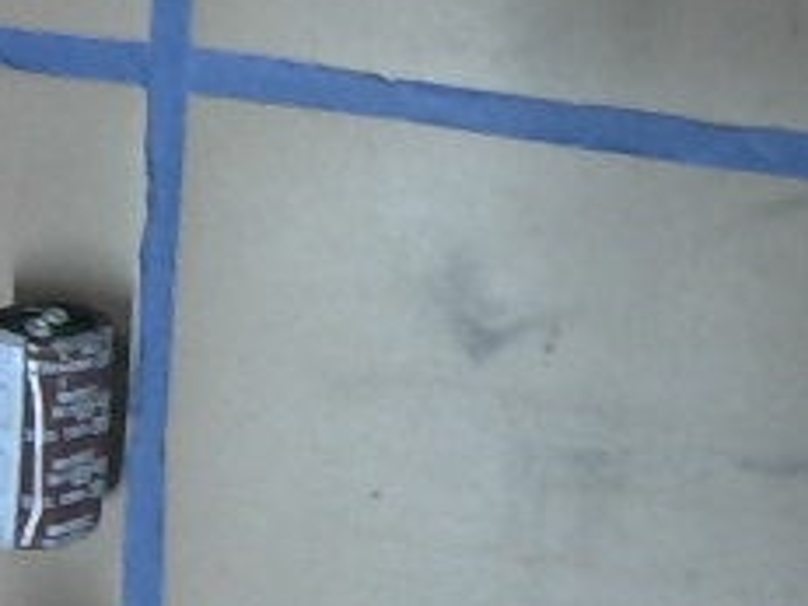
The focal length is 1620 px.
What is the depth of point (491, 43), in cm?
37.0
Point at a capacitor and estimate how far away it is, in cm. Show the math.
Location: (43, 355)
Endpoints: (43, 549), (53, 304)
Size in the image = √((53 − 43)² + (549 − 304)²) = 245 px
Real size ≈ 5.7 cm
Depth = focal length × real size / size in the image = 1620 × 5.7 / 245 = 37.7 cm
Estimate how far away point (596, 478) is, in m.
0.388
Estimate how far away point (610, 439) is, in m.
0.386
